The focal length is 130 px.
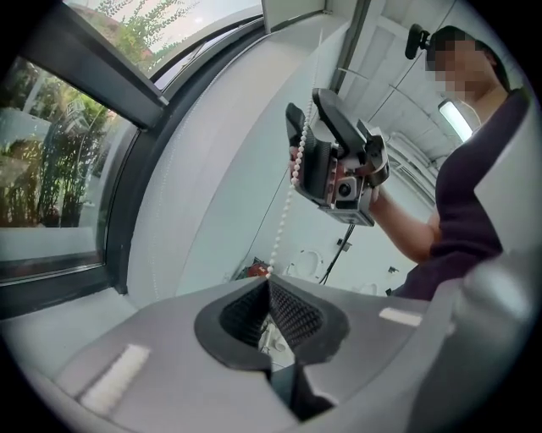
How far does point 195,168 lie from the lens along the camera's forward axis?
0.859ft

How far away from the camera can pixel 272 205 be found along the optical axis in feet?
3.97

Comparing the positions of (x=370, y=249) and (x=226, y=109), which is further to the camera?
(x=370, y=249)

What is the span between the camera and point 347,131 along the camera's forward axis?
0.11 m

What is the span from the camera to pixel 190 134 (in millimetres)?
269

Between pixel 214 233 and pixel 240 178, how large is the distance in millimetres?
168

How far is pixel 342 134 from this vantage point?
112mm

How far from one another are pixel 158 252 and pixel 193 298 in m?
0.32

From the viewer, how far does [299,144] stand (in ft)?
0.48

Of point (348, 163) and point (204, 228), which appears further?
point (204, 228)

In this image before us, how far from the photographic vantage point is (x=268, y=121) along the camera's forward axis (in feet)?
0.95

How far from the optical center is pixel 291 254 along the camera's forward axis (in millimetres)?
1676

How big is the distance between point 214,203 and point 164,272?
23.7 cm

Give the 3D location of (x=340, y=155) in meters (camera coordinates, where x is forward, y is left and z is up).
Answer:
(0.147, -0.097, 0.078)

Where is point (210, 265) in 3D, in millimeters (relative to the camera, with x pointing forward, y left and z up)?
(430, 208, -189)

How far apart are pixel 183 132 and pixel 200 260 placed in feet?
1.18
